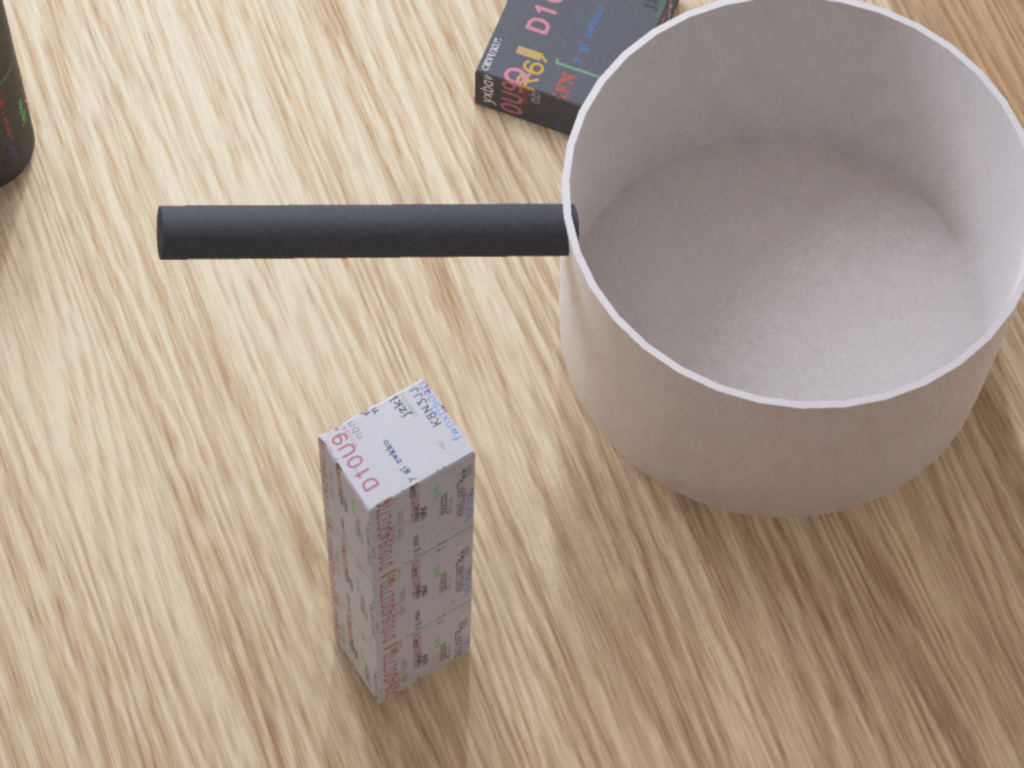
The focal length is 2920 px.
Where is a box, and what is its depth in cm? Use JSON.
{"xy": [399, 538], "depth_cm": 109.0}
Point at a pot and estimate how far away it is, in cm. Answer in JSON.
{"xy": [746, 249], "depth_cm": 132.7}
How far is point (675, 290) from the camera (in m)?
1.32
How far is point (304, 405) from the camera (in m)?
1.29
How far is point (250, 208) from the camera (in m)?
1.18
